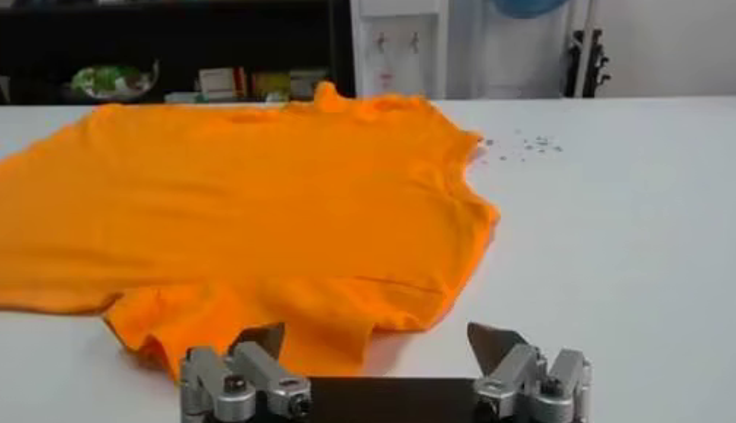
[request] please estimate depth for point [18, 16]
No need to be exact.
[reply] Somewhere near 195 cm.
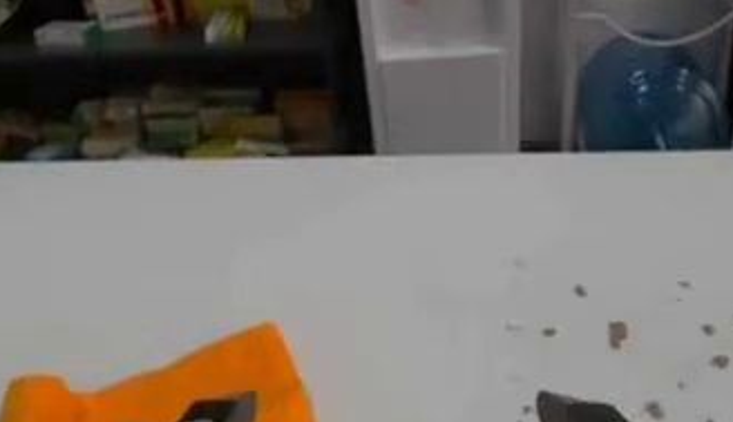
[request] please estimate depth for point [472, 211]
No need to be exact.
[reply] Somewhere near 41 cm.
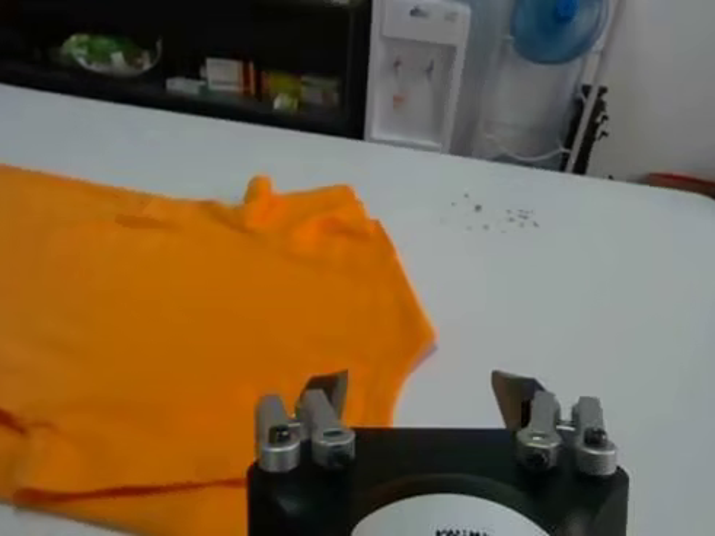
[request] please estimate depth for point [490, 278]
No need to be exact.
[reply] Somewhere near 45 cm.
